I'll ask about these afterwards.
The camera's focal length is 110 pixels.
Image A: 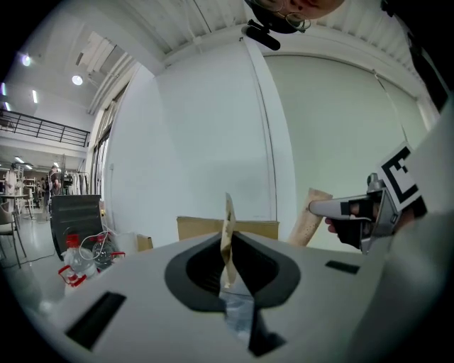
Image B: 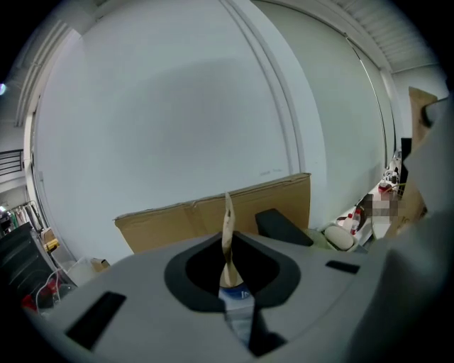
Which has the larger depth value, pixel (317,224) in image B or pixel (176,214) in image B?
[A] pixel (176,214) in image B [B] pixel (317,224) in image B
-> [B] pixel (317,224) in image B
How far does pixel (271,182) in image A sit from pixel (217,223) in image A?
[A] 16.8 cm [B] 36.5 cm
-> [B] 36.5 cm
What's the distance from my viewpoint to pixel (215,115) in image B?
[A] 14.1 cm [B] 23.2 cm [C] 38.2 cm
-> [B] 23.2 cm
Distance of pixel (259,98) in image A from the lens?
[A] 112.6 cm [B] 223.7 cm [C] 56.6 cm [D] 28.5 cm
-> [C] 56.6 cm
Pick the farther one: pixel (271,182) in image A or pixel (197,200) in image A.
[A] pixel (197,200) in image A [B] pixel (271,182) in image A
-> [A] pixel (197,200) in image A
